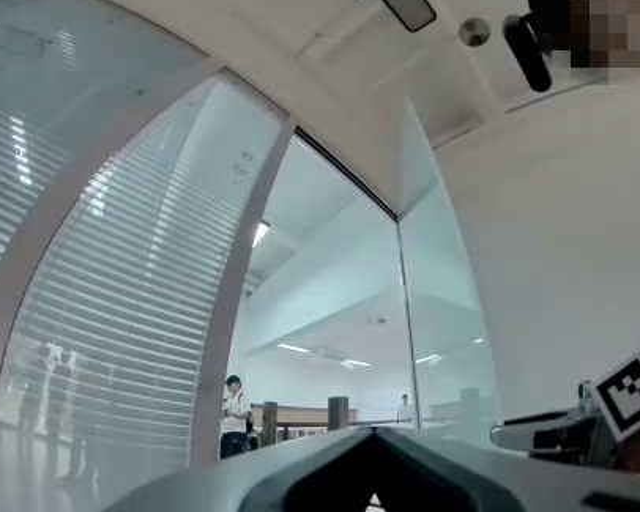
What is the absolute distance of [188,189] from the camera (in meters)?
0.65

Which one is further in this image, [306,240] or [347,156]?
[306,240]

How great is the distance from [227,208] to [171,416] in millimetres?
551

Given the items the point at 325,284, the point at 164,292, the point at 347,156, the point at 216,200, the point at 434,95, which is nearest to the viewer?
the point at 164,292

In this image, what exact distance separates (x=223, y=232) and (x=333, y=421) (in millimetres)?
1893

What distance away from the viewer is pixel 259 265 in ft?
13.86

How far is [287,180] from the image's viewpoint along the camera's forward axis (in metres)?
3.10

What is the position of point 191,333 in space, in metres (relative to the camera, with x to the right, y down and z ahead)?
(-0.292, 0.158, 0.497)

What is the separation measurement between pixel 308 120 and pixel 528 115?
2010 mm

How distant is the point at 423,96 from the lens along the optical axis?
210.4 cm

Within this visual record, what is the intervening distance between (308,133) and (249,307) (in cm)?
373.0

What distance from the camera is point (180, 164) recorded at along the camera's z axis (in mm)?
665

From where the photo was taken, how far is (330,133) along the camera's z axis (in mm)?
1341

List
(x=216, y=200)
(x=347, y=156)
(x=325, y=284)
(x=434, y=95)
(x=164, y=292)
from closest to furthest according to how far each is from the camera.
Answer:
(x=164, y=292), (x=216, y=200), (x=347, y=156), (x=434, y=95), (x=325, y=284)

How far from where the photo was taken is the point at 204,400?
43.7 cm

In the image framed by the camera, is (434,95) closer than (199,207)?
No

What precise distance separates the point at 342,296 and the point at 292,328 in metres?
0.93

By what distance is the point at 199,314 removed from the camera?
528 millimetres

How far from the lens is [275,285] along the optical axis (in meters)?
3.90

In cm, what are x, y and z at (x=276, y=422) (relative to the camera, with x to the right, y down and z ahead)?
(-65.5, 209.1, 260.3)

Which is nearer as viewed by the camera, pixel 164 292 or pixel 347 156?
pixel 164 292

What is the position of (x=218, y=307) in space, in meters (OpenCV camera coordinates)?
(-0.249, 0.117, 0.563)

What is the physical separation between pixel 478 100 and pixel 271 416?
4198mm
